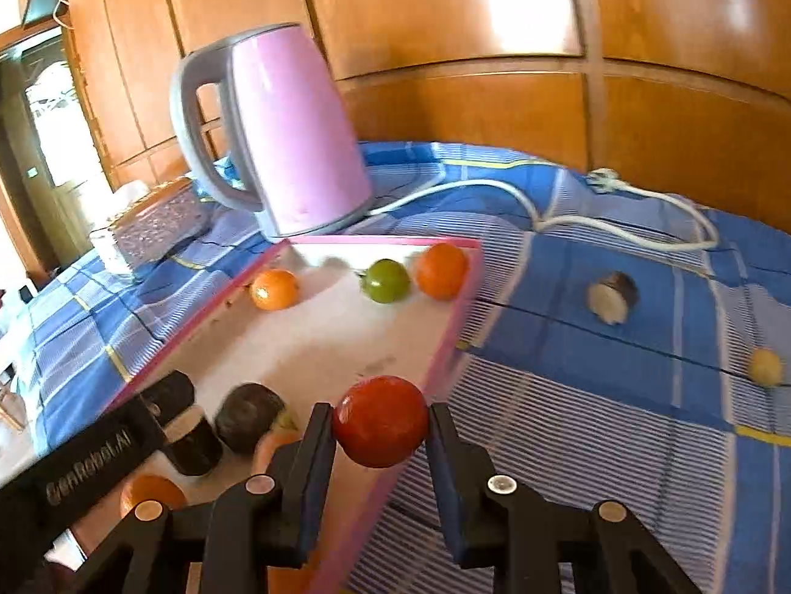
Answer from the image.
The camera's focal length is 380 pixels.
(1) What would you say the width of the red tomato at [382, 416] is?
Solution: Approximately 2.9 cm.
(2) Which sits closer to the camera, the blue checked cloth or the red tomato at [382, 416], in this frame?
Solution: The red tomato.
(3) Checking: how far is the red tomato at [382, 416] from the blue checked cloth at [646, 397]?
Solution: Approximately 16.4 cm.
